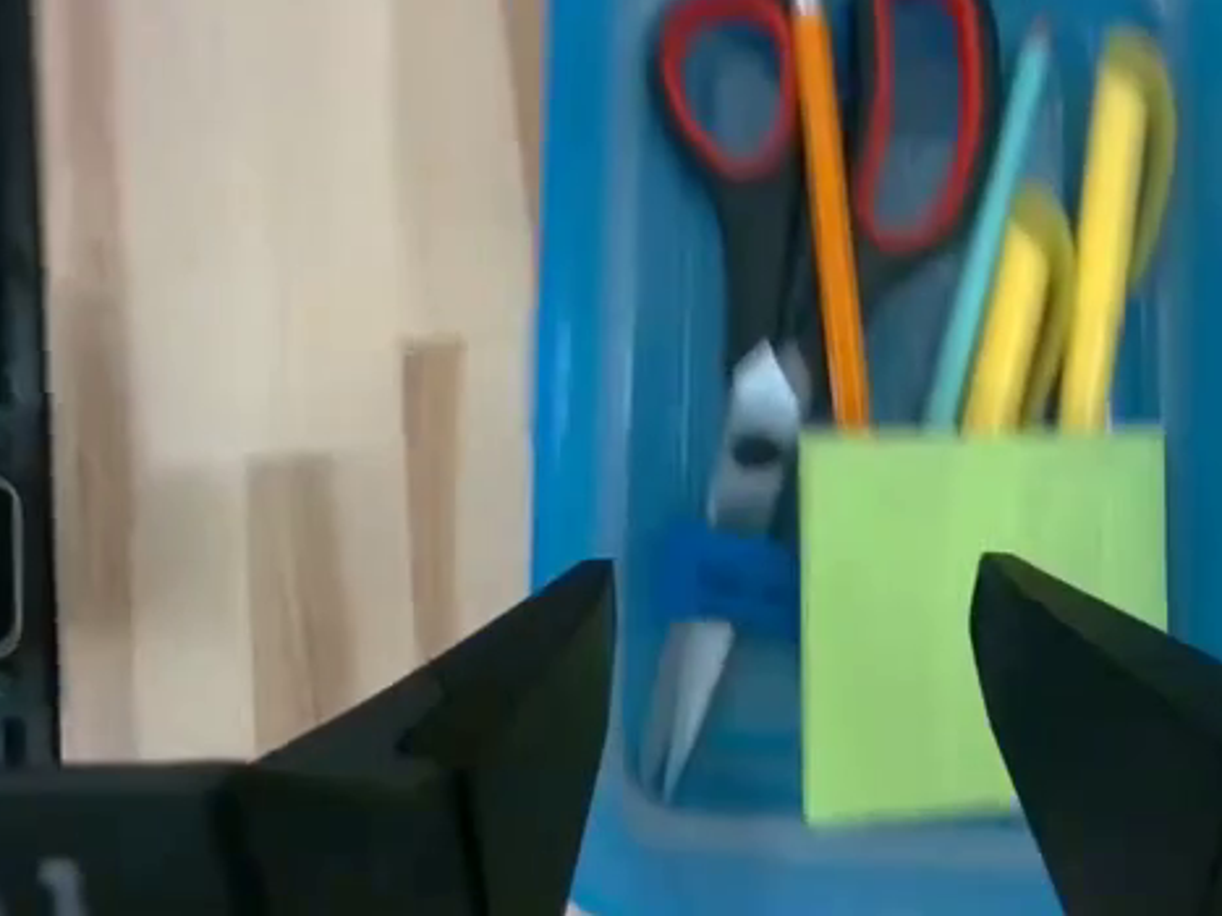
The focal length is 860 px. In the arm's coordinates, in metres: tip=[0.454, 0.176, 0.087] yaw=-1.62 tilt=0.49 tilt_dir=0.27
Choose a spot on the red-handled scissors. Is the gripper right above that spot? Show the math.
Red-handled scissors: pixel (760, 132)
Going straight down, the gripper lands at: (814, 579)
Error right in the picture ~ -0.011 m
Error up in the picture ~ 0.100 m
Picture right, in the arm's axes = (cos(yaw), sin(yaw)) = (cos(-1.62), sin(-1.62)) = (-0.049, -0.999)
Picture up, in the arm's axes = (-sin(yaw), cos(yaw)) = (0.999, -0.049)
Move = error right * picture right + error up * picture up = -0.011 * (-0.049, -0.999) + 0.100 * (0.999, -0.049) = (0.100, 0.006) m
Target = tip + move = (0.454, 0.176) + (0.100, 0.006) = (0.554, 0.182) m
Distance to move = sqrt(0.100**2 + 0.006**2) = 0.100 m
Lined up (within 0.02 m)? 0.100 >= 0.02, so no
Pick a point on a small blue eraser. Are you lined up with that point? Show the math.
Small blue eraser: pixel (713, 574)
Going straight down, the gripper lands at: (814, 579)
Error right in the picture ~ -0.022 m
Error up in the picture ~ 0.000 m
Picture right, in the arm's axes = (cos(yaw), sin(yaw)) = (cos(-1.62), sin(-1.62)) = (-0.049, -0.999)
Picture up, in the arm's axes = (-sin(yaw), cos(yaw)) = (0.999, -0.049)
Move = error right * picture right + error up * picture up = -0.022 * (-0.049, -0.999) + 0.000 * (0.999, -0.049) = (0.001, 0.022) m
Target = tip + move = (0.454, 0.176) + (0.001, 0.022) = (0.455, 0.198) m
Distance to move = sqrt(0.001**2 + 0.022**2) = 0.022 m
Lined up (within 0.02 m)? 0.022 >= 0.02, so no
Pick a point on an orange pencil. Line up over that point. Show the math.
Orange pencil: pixel (830, 210)
Going straight down, the gripper lands at: (814, 579)
Error right in the picture ~ 0.004 m
Error up in the picture ~ 0.078 m
Picture right, in the arm's axes = (cos(yaw), sin(yaw)) = (cos(-1.62), sin(-1.62)) = (-0.049, -0.999)
Picture up, in the arm's axes = (-sin(yaw), cos(yaw)) = (0.999, -0.049)
Move = error right * picture right + error up * picture up = 0.004 * (-0.049, -0.999) + 0.078 * (0.999, -0.049) = (0.078, -0.008) m
Target = tip + move = (0.454, 0.176) + (0.078, -0.008) = (0.532, 0.168) m
Distance to move = sqrt(0.078**2 + (-0.008)**2) = 0.078 m
Lined up before moving (within 0.02 m)? 0.078 >= 0.02, so no
